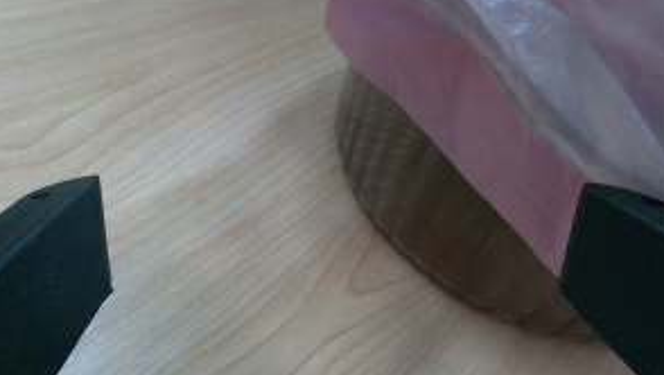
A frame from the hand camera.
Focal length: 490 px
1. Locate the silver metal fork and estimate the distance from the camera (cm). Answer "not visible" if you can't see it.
not visible
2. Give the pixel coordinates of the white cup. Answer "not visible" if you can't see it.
not visible
3. How far back from the lens is the spot at (77,269)? Roughly is fine.
8 centimetres
4. Locate the bag with one point. Answer "not visible" if you can't see it.
(545,48)
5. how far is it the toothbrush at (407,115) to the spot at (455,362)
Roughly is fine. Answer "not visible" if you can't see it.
not visible
